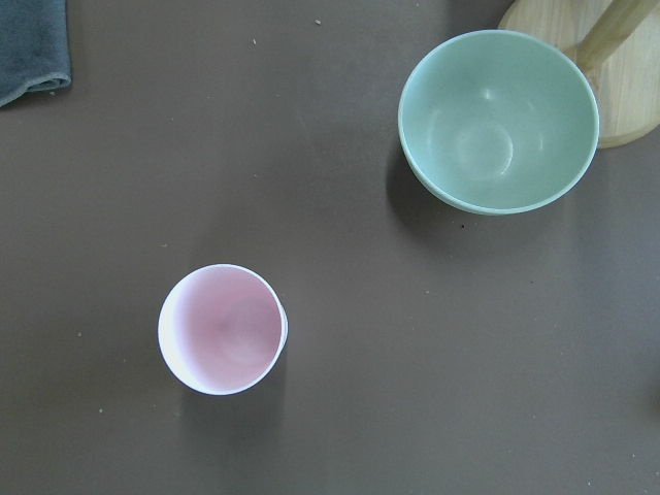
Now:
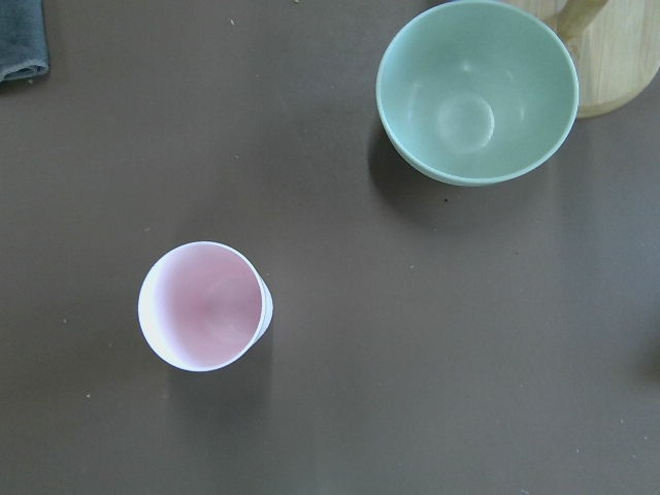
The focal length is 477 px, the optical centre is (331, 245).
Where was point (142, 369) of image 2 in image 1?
[155, 386]
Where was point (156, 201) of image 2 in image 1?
[174, 218]
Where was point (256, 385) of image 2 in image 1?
[268, 405]
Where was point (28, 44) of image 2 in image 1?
[51, 57]
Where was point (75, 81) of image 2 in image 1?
[97, 96]
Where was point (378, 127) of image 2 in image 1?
[397, 151]
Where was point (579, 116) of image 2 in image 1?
[597, 148]
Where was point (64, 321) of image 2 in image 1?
[79, 335]
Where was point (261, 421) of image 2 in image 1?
[272, 442]
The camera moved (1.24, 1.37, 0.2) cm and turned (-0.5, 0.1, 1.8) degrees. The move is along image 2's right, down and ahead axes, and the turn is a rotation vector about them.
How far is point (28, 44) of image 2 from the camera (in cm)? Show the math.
Match in image 1: (51, 57)
Lens distortion: small
Corrected for the turn = (51, 57) rotated by (0.5, -0.1, -1.8) degrees = (43, 61)
Shift in y = 61 - 44 = 17 px
Pixels from centre = 61 - 245 = -184 px
Depth = (focal length * move down - pixels from centre * move ahead) / shift = (477 * 1.37 - (-184) * 0.2) / 17 = (653.49 - (-36.8)) / 17 = 690.29 / 17 = 40.6 cm
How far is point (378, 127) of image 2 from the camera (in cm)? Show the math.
Match in image 1: (397, 151)
Lens distortion: small
Corrected for the turn = (397, 151) rotated by (0.5, -0.1, -1.8) degrees = (393, 145)
Shift in y = 145 - 127 = 18 px
Pixels from centre = 145 - 245 = -100 px
Depth = (focal length * move down - pixels from centre * move ahead) / shift = (477 * 1.37 - (-100) * 0.2) / 18 = (653.49 - (-20)) / 18 = 673.49 / 18 = 37.4 cm
